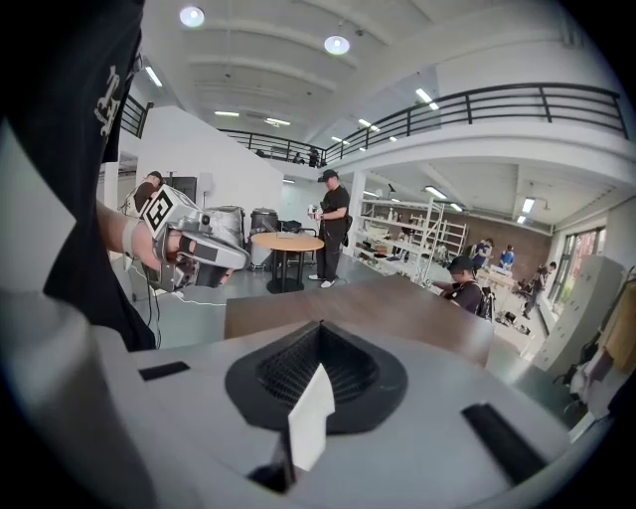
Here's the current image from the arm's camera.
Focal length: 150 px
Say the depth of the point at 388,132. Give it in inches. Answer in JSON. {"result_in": 120.7}
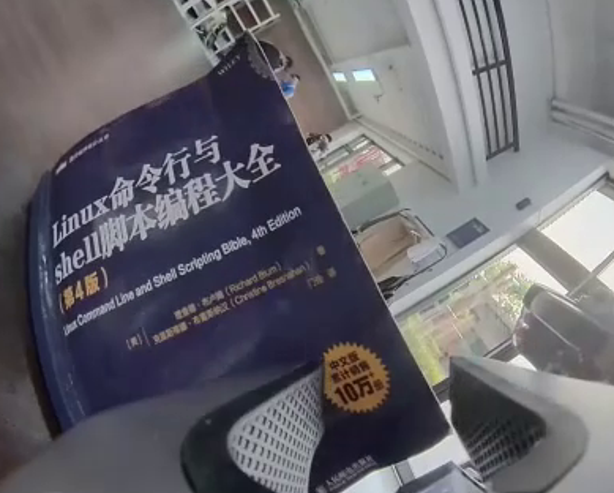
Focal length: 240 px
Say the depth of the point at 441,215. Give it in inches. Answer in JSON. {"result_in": 107.0}
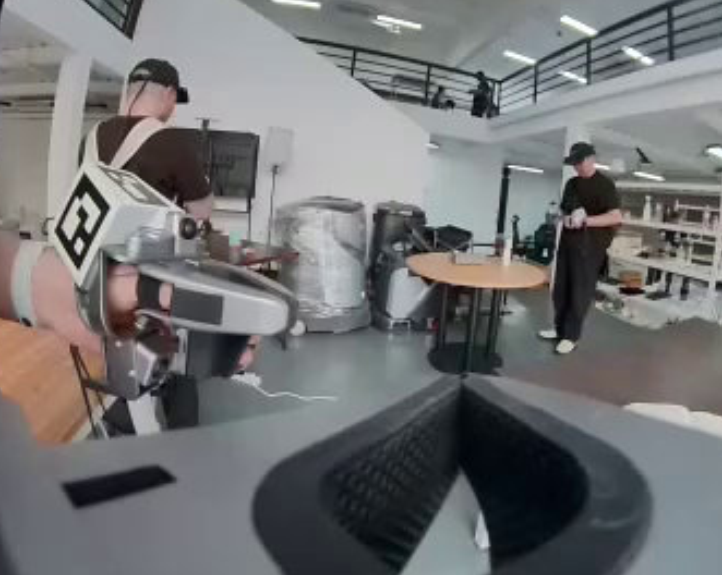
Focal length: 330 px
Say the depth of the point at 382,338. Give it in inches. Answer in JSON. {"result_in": 114.6}
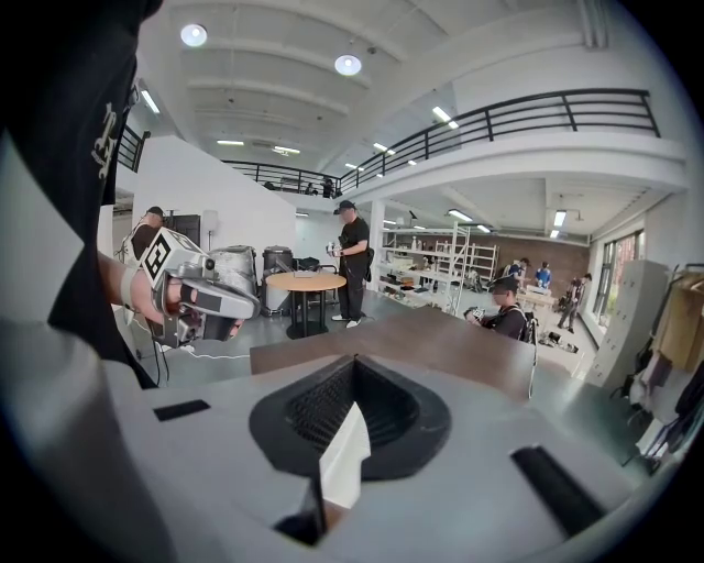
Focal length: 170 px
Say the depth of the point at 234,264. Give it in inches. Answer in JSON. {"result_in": 81.6}
